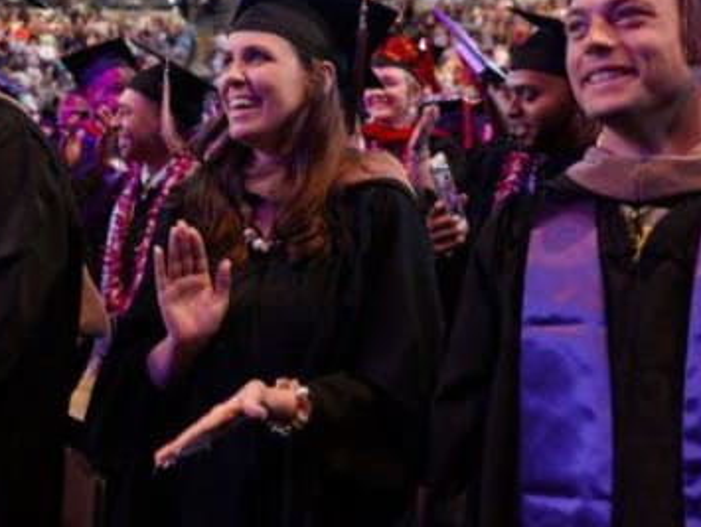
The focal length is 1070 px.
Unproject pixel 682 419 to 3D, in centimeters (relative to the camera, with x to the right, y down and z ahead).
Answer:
(49, 23, 171)

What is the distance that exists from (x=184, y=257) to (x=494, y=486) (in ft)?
2.54

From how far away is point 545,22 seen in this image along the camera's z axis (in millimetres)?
3952

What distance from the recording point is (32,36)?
2468cm

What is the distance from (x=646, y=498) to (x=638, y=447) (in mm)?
74

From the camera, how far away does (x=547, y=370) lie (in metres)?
1.78

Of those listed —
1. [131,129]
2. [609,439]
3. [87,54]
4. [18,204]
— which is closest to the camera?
[609,439]

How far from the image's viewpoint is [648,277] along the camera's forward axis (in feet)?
5.87

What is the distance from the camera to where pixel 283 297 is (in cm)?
229

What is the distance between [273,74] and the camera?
7.79ft

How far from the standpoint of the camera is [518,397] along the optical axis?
184 centimetres

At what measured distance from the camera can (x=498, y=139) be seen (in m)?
5.56

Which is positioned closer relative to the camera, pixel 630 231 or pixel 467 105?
pixel 630 231

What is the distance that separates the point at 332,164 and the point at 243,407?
68cm

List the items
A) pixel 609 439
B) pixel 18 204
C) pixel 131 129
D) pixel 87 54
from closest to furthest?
1. pixel 609 439
2. pixel 18 204
3. pixel 131 129
4. pixel 87 54

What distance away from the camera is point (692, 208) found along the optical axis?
1801 mm

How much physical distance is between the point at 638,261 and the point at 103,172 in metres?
4.40

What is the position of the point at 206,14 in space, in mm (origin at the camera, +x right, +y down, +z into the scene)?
(-4339, -7535, 31690)

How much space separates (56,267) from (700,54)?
4.49 ft

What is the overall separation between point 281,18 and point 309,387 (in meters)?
0.87

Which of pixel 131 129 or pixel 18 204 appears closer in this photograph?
pixel 18 204

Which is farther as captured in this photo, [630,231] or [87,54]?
[87,54]

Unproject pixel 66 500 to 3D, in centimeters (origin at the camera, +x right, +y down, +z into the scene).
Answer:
(-68, 57, 256)
